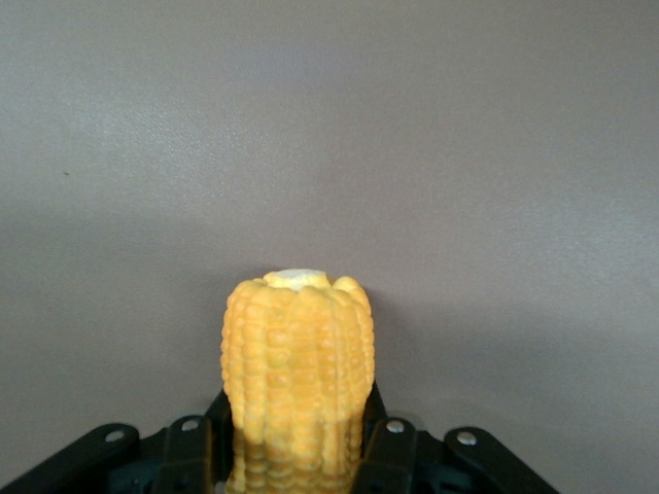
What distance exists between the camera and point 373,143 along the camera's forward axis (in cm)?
15.7

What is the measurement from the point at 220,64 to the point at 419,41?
0.260ft

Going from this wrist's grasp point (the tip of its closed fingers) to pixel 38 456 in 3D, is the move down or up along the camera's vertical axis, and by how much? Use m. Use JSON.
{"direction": "down", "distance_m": 0.025}

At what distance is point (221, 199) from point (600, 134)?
152 millimetres

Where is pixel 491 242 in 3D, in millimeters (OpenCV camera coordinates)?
(63, -2, 157)

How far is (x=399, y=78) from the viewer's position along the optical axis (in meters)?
0.157

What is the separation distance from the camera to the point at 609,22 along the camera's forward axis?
0.155 metres

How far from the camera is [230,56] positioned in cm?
15.7

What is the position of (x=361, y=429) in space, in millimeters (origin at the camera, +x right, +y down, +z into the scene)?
(9, 57, 124)

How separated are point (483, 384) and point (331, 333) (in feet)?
0.257

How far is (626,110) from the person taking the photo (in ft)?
0.511

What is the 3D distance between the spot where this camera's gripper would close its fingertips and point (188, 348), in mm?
51

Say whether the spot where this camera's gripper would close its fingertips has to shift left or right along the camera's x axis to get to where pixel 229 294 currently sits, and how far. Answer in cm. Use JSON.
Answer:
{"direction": "left", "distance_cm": 3.0}

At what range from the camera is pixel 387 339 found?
0.159 metres

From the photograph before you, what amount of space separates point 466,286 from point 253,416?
0.094 meters

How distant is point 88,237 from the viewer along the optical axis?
6.28 inches

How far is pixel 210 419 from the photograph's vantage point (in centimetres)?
12.0

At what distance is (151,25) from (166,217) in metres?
0.077

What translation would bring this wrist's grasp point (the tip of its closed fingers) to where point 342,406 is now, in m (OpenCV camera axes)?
(0.014, -0.013, -0.046)

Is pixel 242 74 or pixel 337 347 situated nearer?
pixel 337 347

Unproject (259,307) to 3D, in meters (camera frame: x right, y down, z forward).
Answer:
(-0.022, 0.018, 0.120)

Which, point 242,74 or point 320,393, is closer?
point 320,393

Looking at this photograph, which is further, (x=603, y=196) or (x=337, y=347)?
(x=603, y=196)

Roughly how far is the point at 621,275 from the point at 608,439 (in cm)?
6.6

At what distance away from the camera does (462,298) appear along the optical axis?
15.8 cm
